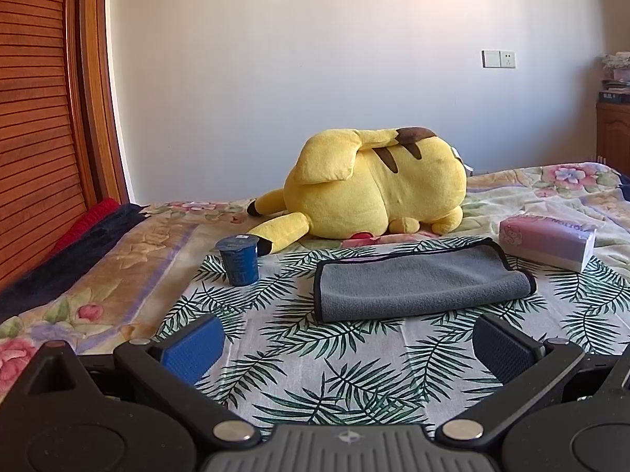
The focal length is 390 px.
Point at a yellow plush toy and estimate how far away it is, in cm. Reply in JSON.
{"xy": [351, 182], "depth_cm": 75.9}
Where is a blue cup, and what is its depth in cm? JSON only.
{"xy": [238, 251], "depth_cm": 56.3}
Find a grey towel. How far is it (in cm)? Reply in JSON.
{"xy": [412, 283], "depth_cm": 53.8}
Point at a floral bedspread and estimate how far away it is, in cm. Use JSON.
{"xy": [123, 300], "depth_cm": 55.0}
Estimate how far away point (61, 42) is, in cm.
66.3
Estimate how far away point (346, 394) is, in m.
0.350
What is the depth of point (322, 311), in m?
0.463
